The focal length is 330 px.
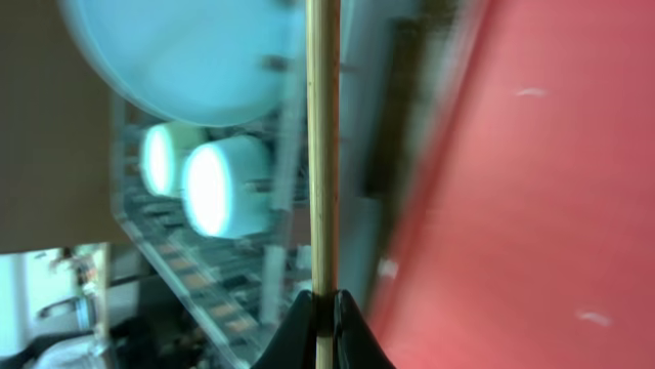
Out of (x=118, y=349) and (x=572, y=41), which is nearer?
(x=572, y=41)

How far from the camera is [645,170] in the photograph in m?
0.17

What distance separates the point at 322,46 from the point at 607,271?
215 millimetres

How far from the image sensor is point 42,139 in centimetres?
63.4

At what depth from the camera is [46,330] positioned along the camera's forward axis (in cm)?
196.0

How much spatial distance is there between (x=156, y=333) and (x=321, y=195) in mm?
2783

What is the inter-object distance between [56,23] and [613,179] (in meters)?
0.82

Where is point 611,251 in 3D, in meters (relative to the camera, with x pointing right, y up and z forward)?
(0.162, -0.038, 0.186)

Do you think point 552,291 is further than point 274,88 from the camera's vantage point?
No

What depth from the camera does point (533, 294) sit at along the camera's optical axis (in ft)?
0.71

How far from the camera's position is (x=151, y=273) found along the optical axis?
91.99 inches

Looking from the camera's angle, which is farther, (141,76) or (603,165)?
(141,76)

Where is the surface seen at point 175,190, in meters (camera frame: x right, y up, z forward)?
(-0.196, -0.008, 0.437)

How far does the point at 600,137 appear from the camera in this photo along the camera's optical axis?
0.19 meters

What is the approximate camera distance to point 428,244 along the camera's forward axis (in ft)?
0.88

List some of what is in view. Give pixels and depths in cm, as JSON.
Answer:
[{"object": "stick", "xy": [322, 154], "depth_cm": 7.9}]

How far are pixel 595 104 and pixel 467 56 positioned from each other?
85mm

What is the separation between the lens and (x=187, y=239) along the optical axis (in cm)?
51.0
